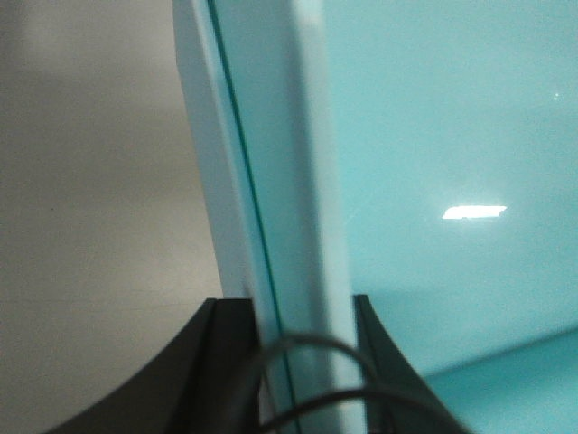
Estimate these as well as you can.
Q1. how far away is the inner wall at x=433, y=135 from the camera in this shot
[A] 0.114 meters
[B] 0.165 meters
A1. B

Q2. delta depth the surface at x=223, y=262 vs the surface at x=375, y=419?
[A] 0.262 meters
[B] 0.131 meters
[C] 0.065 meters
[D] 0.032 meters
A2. B

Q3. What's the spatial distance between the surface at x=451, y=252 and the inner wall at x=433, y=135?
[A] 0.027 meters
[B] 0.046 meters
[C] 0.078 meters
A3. B

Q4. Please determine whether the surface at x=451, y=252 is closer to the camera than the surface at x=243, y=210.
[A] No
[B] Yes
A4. A

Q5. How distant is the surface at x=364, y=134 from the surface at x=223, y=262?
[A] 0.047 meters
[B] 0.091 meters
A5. B

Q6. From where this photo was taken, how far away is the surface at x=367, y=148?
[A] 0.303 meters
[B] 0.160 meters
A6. B

